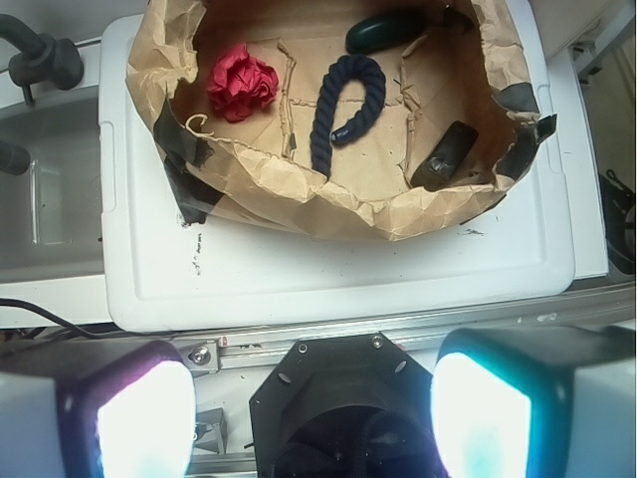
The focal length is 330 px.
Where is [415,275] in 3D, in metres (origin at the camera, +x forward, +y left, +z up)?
(0.282, -0.098, -0.027)

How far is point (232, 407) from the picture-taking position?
27.5cm

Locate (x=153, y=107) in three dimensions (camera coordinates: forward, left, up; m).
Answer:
(0.173, 0.080, 0.074)

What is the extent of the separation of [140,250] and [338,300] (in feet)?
0.576

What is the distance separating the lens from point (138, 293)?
27.9 cm

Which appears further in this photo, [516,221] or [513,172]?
[516,221]

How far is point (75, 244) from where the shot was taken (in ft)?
0.984

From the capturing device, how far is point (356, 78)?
0.288 metres

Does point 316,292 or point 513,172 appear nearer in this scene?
point 513,172

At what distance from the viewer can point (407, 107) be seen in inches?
11.34

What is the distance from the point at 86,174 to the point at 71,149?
0.031 meters

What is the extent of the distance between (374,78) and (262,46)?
105 millimetres

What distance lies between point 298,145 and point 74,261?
9.23 inches

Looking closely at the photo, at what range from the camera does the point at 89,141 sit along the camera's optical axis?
0.304 m

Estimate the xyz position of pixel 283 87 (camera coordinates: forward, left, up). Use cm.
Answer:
(28.5, 1.7, 13.7)

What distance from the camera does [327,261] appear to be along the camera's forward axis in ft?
0.923

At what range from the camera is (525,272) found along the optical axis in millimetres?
281

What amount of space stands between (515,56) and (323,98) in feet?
0.477

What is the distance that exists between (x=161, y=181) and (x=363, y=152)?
17.8 cm

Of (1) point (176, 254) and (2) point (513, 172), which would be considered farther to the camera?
(1) point (176, 254)

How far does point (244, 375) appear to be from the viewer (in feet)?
0.908
